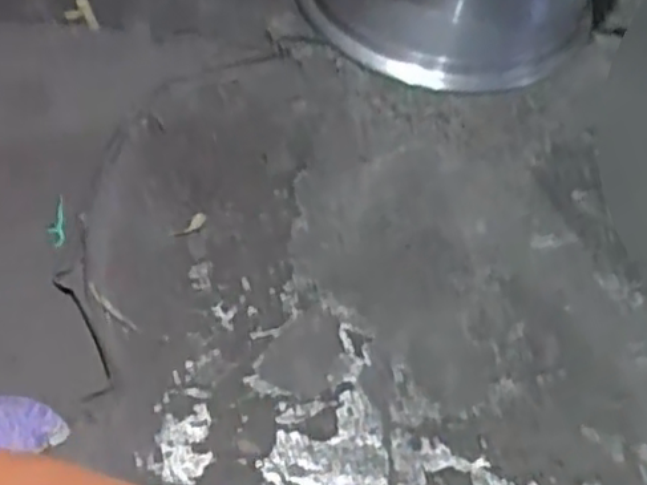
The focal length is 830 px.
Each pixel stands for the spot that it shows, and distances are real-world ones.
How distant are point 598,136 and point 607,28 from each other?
200 millimetres

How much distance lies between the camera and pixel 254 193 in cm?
99.4

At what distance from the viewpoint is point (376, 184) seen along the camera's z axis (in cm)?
101.4

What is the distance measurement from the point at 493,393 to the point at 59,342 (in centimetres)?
44.5

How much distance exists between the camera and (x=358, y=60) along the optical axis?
1.172m

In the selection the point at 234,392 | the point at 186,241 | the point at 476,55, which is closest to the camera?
the point at 234,392

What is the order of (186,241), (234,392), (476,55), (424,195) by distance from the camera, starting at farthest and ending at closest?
1. (476,55)
2. (424,195)
3. (186,241)
4. (234,392)

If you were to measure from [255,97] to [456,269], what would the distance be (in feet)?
1.138

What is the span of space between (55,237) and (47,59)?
0.332 metres

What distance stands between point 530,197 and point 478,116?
0.455 feet

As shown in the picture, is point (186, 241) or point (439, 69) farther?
point (439, 69)

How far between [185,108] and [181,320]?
1.042 ft

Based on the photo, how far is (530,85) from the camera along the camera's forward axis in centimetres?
120.2

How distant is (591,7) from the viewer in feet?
4.093

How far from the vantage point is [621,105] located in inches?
47.53

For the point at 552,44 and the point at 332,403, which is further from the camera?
the point at 552,44

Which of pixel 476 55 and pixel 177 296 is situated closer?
pixel 177 296

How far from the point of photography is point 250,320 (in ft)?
2.888

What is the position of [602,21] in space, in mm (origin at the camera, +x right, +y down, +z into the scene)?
(407, -326, 1270)

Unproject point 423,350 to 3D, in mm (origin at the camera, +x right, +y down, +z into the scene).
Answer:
(104, 114, 901)

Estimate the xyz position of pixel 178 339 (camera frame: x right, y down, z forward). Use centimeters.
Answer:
(-15.0, 10.0, 84.9)

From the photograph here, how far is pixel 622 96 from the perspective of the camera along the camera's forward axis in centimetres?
121.4

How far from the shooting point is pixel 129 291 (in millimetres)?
865
